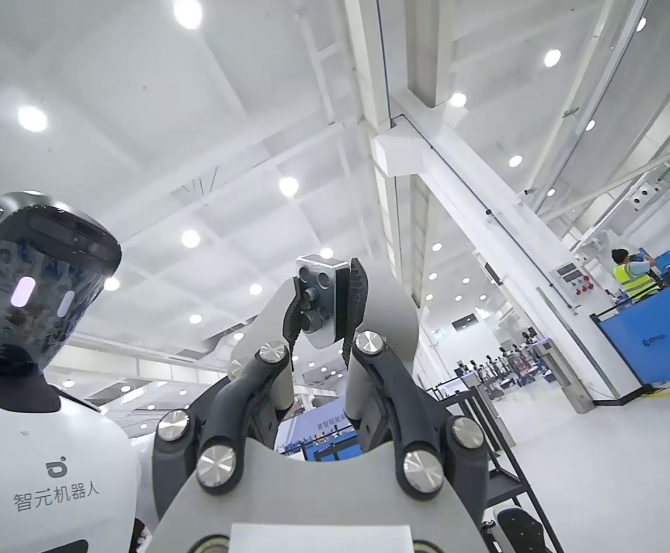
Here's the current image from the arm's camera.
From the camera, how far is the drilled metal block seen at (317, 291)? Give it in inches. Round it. 5 inches or so.
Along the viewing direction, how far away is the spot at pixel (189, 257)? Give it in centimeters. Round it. It's about 390 centimeters away.
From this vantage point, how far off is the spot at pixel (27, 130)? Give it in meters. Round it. 2.30 meters, roughly.
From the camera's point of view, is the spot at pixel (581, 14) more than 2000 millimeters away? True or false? true
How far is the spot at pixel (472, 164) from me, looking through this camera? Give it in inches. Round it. That's 150 inches.
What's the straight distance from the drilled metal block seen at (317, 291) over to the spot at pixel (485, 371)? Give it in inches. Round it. It's about 228 inches.
